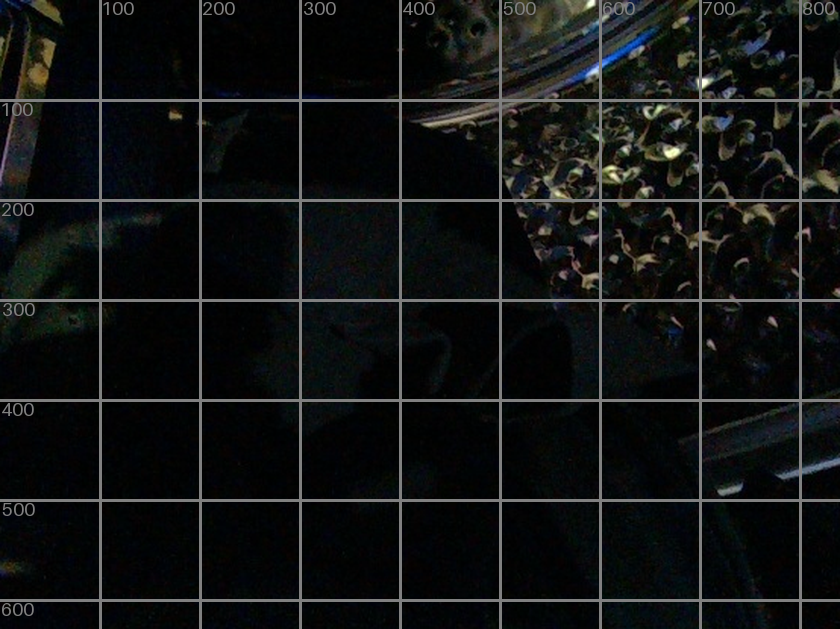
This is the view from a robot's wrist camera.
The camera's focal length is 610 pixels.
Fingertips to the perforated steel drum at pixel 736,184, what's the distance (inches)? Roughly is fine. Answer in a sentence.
The distance separating the perforated steel drum at pixel 736,184 from the fingertips is 12 inches.

